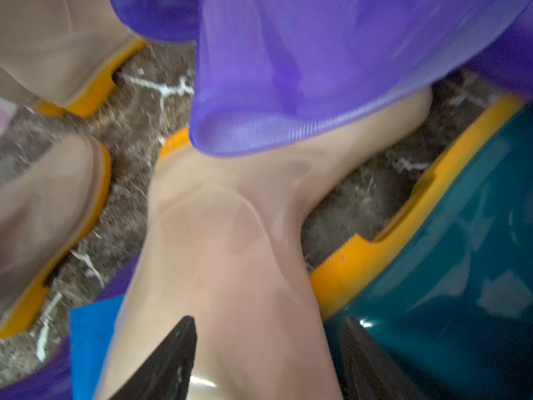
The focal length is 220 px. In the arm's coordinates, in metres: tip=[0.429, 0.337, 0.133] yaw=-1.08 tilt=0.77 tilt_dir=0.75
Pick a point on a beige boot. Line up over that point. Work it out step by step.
Beige boot: at (223, 270)
Going straight down, the gripper lands at: (277, 317)
Gap right in the image ≈ -0.031 m
Gap up in the image ≈ 0.022 m
Image right, in the arm's axes = (cos(yaw), sin(yaw)) = (cos(-1.08), sin(-1.08)) = (0.471, -0.882)
Image up, in the arm's axes = (-sin(yaw), cos(yaw)) = (0.882, 0.471)
Move = gap right · image right + gap up · image up = -0.031 · (0.471, -0.882) + 0.022 · (0.882, 0.471) = (0.005, 0.038) m
Goal = tip + move = (0.429, 0.337) + (0.005, 0.038) = (0.434, 0.375) m
Distance to move = √(0.005² + 0.038²) = 0.038 m
Lined up already (within 0.02 m)? 0.038 ≥ 0.02, so no
